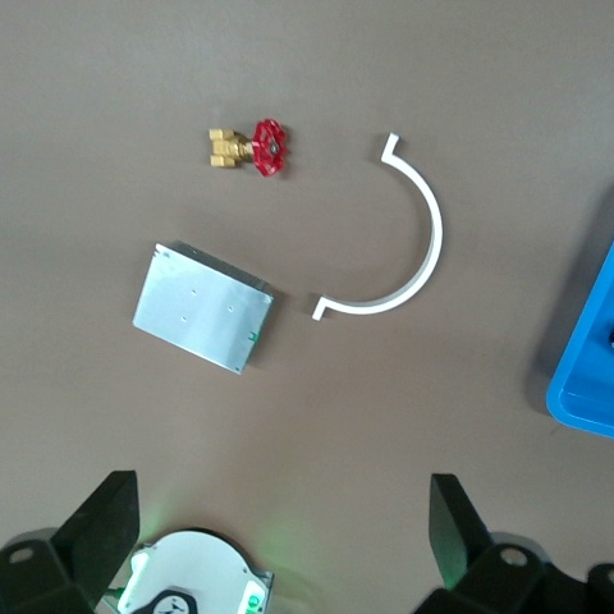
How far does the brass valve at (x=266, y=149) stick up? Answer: 48 mm
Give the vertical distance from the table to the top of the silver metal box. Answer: 38 mm
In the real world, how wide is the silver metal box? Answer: 131 mm
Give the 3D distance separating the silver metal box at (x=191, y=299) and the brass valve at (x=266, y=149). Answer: 173 mm
